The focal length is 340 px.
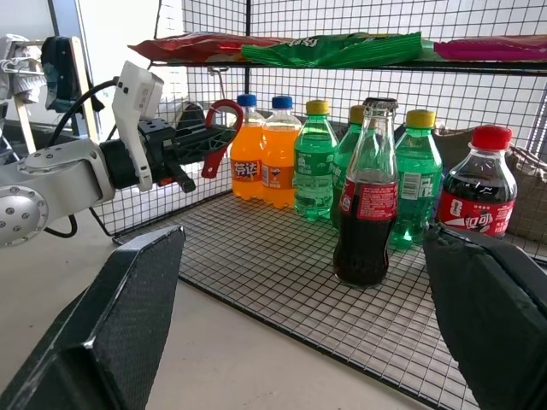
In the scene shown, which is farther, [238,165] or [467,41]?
[238,165]

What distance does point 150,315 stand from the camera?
7.6 centimetres

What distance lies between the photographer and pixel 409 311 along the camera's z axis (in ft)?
0.971

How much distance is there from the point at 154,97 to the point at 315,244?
0.238 metres

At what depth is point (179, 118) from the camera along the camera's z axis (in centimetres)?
35.4

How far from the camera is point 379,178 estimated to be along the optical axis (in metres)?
0.300

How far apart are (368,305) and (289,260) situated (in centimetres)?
9.9

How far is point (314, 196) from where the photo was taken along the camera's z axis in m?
0.444

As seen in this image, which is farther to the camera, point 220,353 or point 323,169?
point 323,169

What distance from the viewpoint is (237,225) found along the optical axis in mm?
451

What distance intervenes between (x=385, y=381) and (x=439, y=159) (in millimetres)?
238

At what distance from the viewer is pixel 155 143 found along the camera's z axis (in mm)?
309

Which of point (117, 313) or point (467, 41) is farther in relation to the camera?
point (467, 41)

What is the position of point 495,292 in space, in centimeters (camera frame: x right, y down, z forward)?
(4.6, 1.8, 6.7)

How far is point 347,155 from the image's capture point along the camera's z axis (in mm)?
392

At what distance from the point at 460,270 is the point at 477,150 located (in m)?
0.274

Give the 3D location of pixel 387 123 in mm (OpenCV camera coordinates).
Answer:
(107, -74, 301)

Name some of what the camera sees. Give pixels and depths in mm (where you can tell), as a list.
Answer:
- glass bottle [366,200]
- red bottle opener [212,164]: 380 mm
- red screw cap [491,137]: 288 mm
